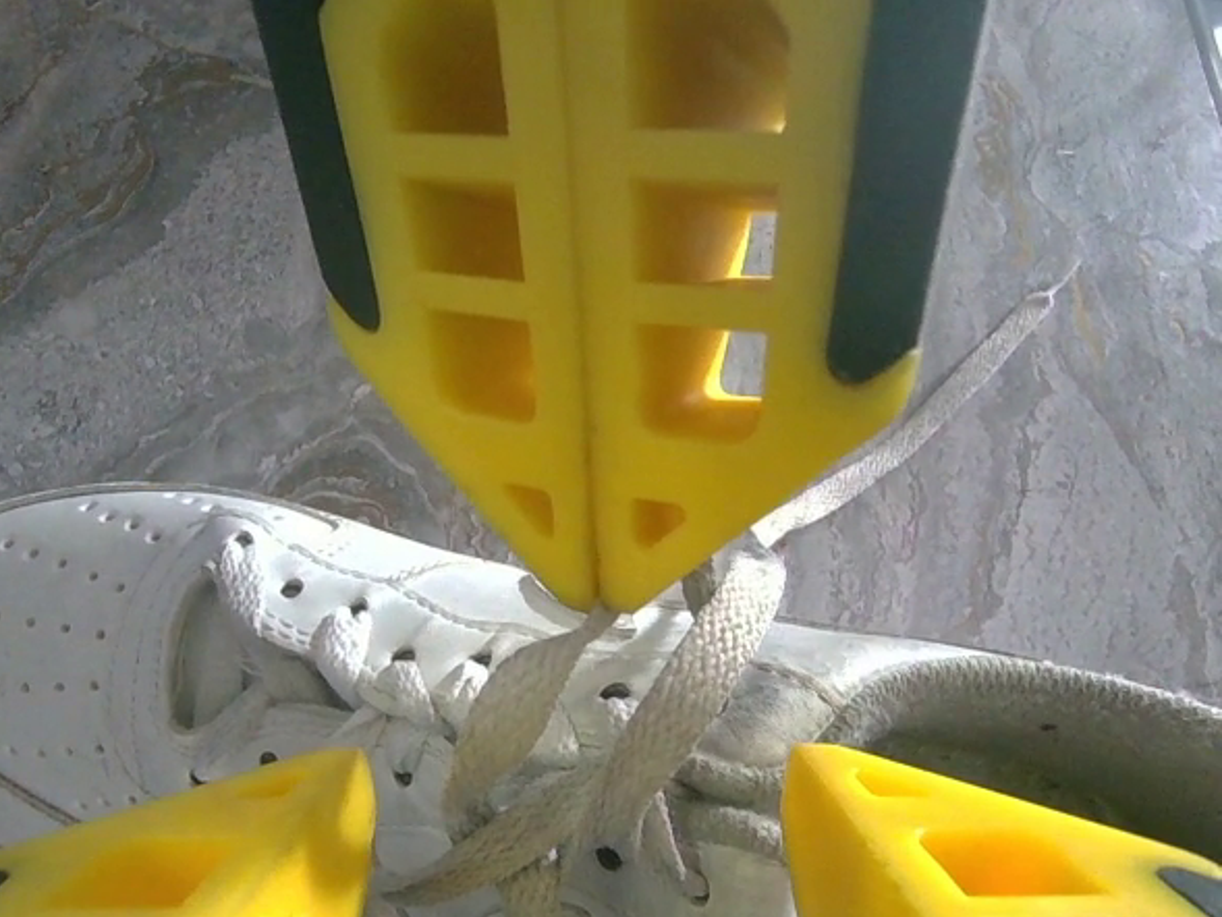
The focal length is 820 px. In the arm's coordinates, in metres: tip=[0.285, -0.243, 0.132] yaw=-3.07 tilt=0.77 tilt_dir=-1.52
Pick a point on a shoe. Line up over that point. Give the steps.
Shoe: at (113, 646)
Where the gripper would land: (578, 794)
Error right in the picture: about -0.086 m
Error up in the picture: about 0.023 m
Picture right, in the arm's axes = (cos(yaw), sin(yaw)) = (cos(-3.07), sin(-3.07)) = (-0.997, -0.072)
Picture up, in the arm's axes = (-sin(yaw), cos(yaw)) = (0.072, -0.997)
Move = error right * picture right + error up * picture up = -0.086 * (-0.997, -0.072) + 0.023 * (0.072, -0.997) = (0.087, -0.017) m
New position = tip + move = (0.285, -0.243) + (0.087, -0.017) = (0.372, -0.260) m
Length of the move = sqrt(0.087^2 + (-0.017)^2) = 0.089 m
Lined up already (within 0.02 m)? 0.089 >= 0.02, so no
